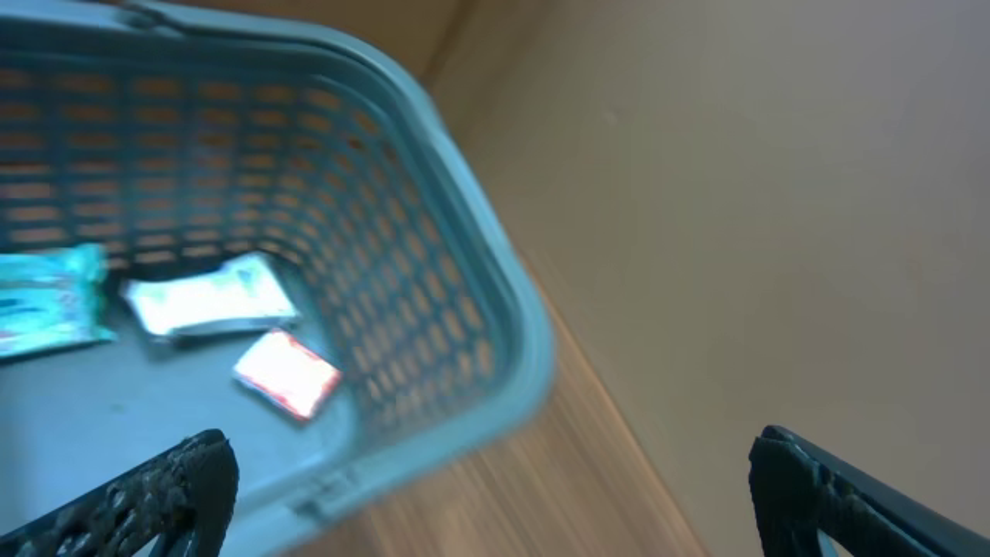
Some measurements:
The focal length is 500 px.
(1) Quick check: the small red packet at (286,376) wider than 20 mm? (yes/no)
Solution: Yes
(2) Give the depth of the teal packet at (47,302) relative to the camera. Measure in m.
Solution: 0.366 m
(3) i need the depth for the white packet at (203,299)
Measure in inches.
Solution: 17.1 in
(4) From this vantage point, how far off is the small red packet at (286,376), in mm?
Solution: 443 mm
